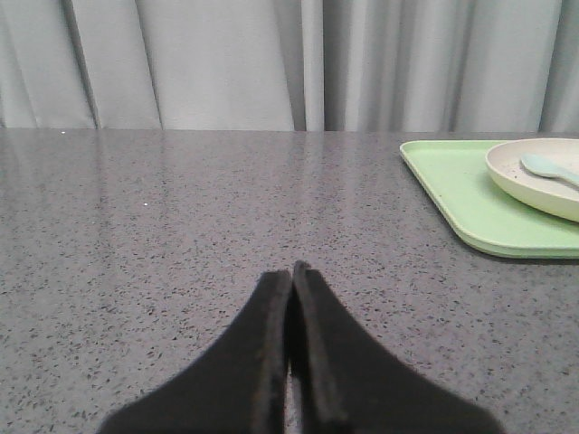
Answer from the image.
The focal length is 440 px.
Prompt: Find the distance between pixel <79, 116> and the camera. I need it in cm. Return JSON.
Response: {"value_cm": 64.7}

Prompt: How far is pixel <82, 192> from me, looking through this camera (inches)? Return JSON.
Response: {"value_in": 16.8}

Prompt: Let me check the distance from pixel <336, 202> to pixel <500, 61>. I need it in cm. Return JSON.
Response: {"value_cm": 38.1}

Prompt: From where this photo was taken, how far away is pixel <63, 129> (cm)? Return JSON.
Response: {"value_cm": 65.5}

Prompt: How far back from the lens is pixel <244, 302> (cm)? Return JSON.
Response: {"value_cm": 26.4}

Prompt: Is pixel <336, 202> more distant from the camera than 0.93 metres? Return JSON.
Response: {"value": false}

